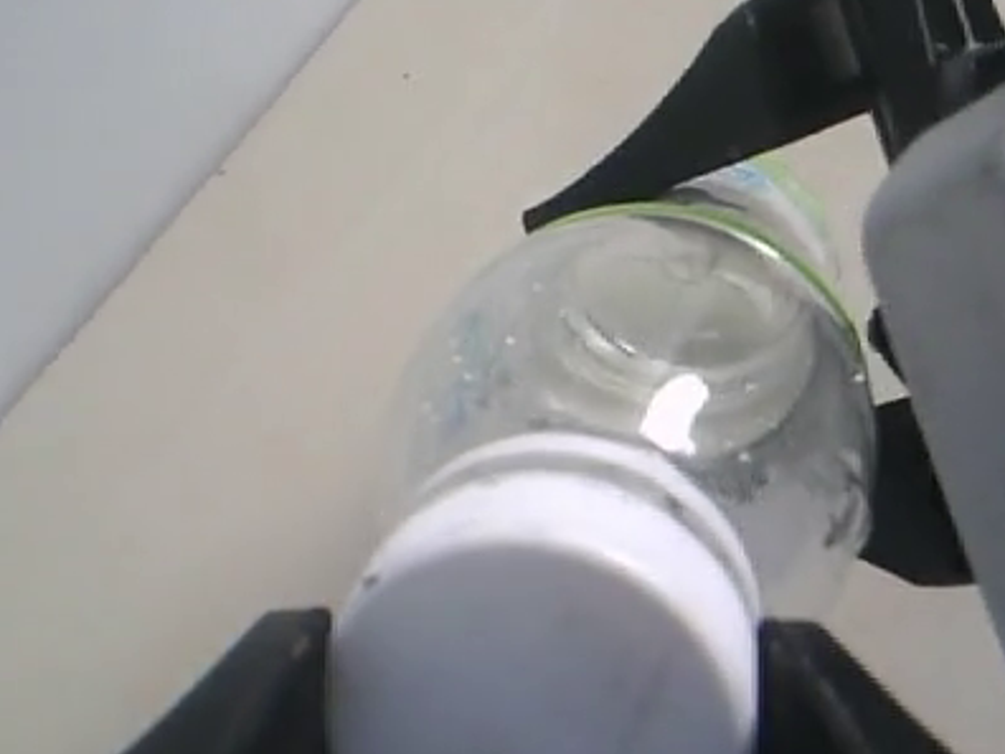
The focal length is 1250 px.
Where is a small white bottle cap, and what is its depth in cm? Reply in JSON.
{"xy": [541, 648], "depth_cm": 10.5}
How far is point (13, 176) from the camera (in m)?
0.325
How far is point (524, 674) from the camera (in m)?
0.106
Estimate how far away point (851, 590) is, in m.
0.306
